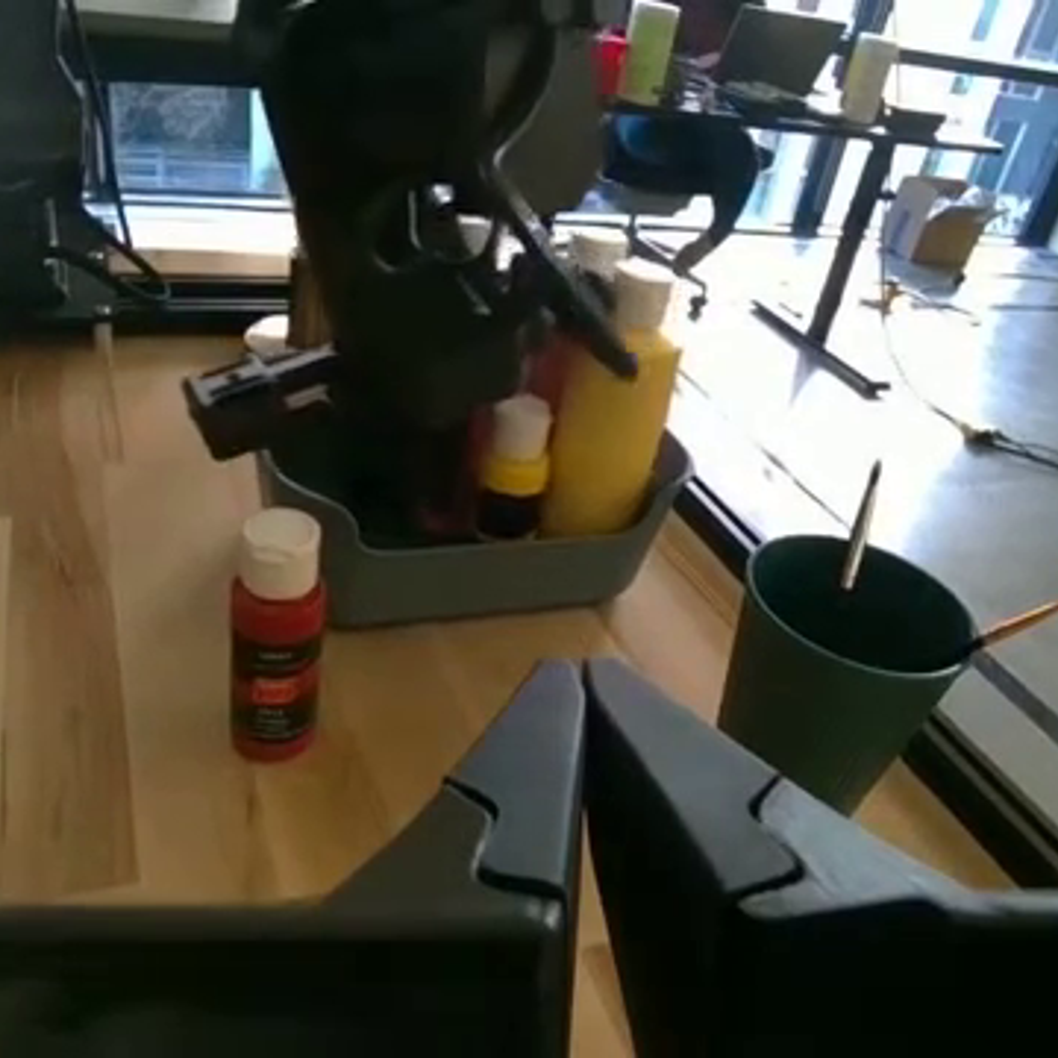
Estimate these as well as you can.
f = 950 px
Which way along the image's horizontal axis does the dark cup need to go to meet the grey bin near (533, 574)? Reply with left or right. left
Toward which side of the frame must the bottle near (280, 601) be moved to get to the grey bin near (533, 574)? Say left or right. right
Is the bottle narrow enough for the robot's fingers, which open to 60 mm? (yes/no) Yes.
